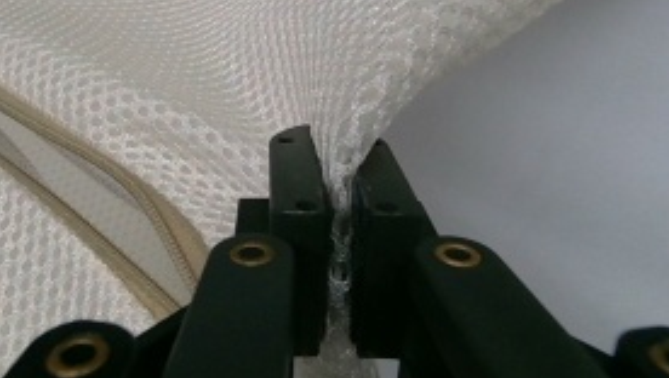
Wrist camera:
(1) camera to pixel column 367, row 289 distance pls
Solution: 7.9 cm
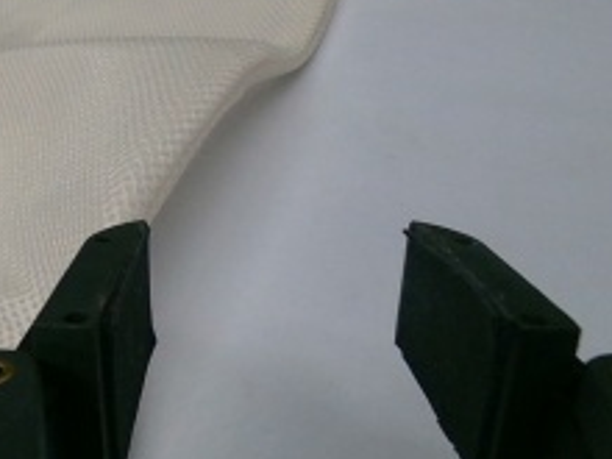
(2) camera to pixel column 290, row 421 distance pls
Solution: 19.3 cm
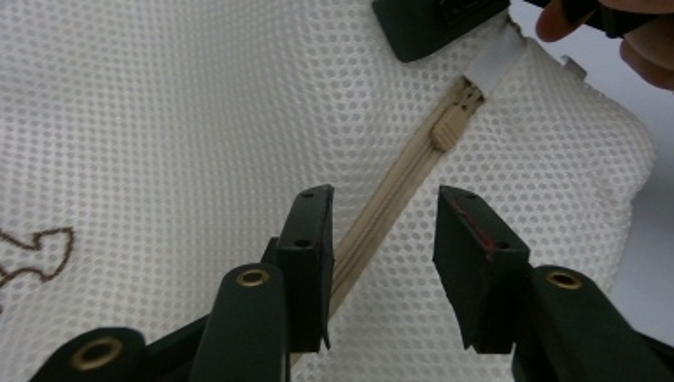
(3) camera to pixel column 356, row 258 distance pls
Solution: 14.5 cm
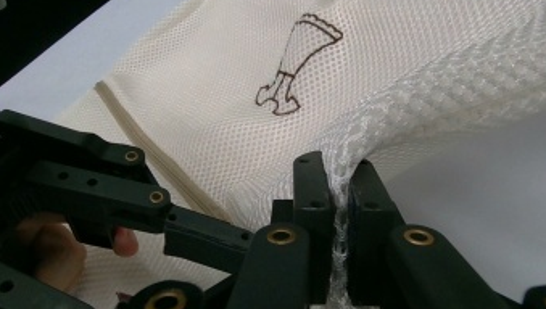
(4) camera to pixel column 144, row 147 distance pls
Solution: 27.7 cm
